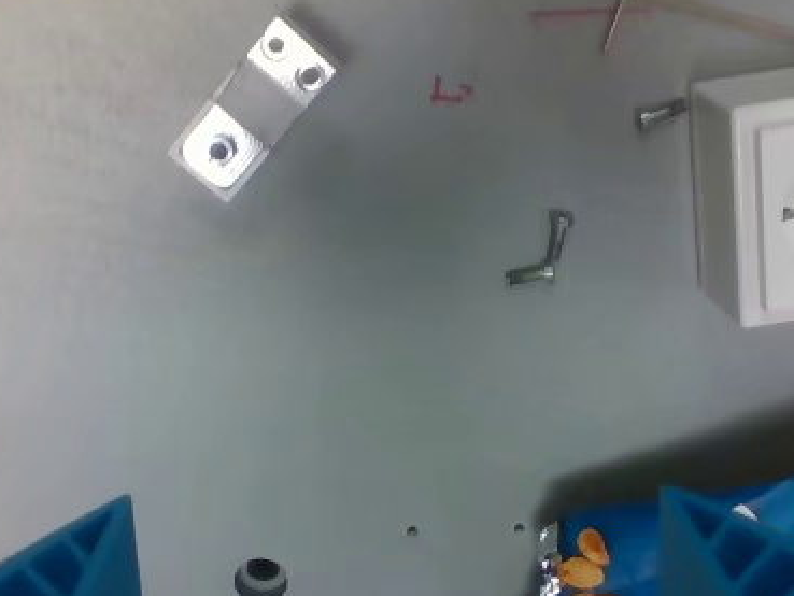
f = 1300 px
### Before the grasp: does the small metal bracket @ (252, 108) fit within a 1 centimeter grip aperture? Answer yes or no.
no

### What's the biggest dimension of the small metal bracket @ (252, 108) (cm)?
about 5.2 centimeters

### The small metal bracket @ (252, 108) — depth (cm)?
about 35.7 centimeters

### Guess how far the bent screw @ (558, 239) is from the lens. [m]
about 0.392 meters

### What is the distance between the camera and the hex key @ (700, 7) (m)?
about 0.370 meters

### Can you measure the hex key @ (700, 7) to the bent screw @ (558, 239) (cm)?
about 7.6 centimeters

